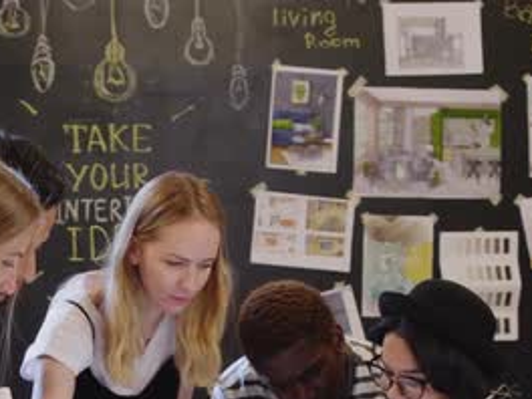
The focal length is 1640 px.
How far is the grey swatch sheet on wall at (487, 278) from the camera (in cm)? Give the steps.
Edge pixels: (498, 230), (498, 341)
Physical size: about 31.1 cm
Size in the image = 341 - 230 = 111 px
Distance from the camera = focal length * physical size / size in the image = 1640 * 31.1 / 111 = 459.5 cm
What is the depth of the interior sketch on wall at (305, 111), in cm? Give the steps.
Edge pixels: (309, 67), (298, 173)
Physical size: about 28.8 cm
Size in the image = sqrt((309 - 298)^2 + (173 - 67)^2) = 107 px
Distance from the camera = focal length * physical size / size in the image = 1640 * 28.8 / 107 = 441.4 cm
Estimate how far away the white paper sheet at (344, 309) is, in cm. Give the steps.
Edge pixels: (334, 285), (365, 341)
Physical size: about 17.7 cm
Size in the image = sqrt((365 - 334)^2 + (341 - 285)^2) = 64 px
Distance from the camera = focal length * physical size / size in the image = 1640 * 17.7 / 64 = 453.6 cm
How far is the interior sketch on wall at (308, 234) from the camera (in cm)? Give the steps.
Edge pixels: (251, 229), (353, 229)
Physical size: about 28.0 cm
Size in the image = 353 - 251 = 102 px
Distance from the camera = focal length * physical size / size in the image = 1640 * 28.0 / 102 = 450.2 cm
